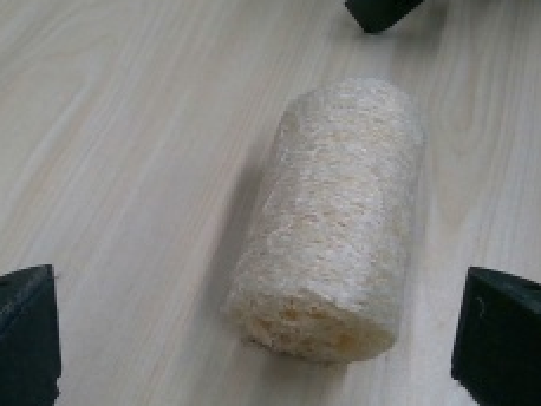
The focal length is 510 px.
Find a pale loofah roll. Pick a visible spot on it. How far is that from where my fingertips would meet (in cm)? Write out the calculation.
Where the fingertips would meet: pixel (256, 296), depth ≈ 11.4 cm
Pale loofah roll: pixel (315, 296), depth ≈ 12.4 cm
Forward = object depth − fingertip depth = 12.4 − 11.4 = 1.0 cm
Right of the fingertips ≈ 1.5 cm
Down from the fingertips ≈ 0.1 cm
Distance = √(forward² + right² + down²) = √(1.0² + 1.5² + 0.1²) = 1.8 cm
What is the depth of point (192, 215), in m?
0.190
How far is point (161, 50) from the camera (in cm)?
23.5
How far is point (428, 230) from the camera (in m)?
0.192
